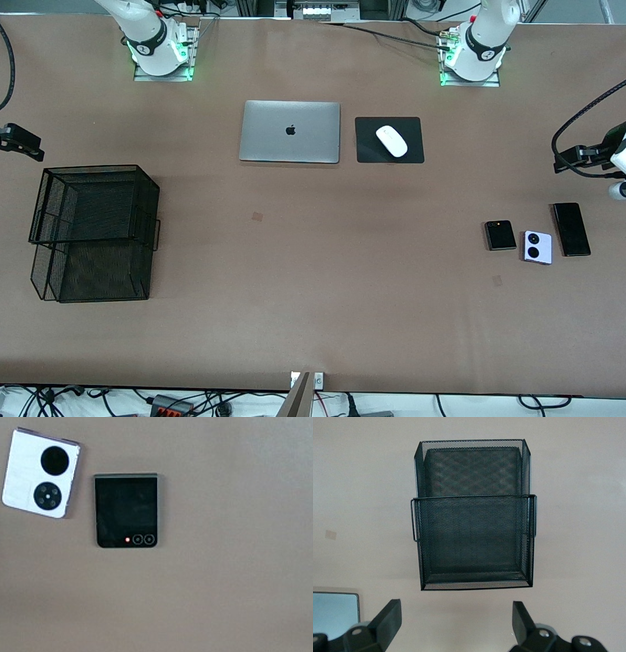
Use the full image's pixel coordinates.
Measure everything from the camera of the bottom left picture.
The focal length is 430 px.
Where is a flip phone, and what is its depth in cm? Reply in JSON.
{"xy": [126, 511], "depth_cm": 49.2}
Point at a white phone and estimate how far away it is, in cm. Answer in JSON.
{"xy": [40, 473], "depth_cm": 47.8}
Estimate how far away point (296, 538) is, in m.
0.499
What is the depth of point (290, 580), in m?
0.512
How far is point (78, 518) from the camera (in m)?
0.505
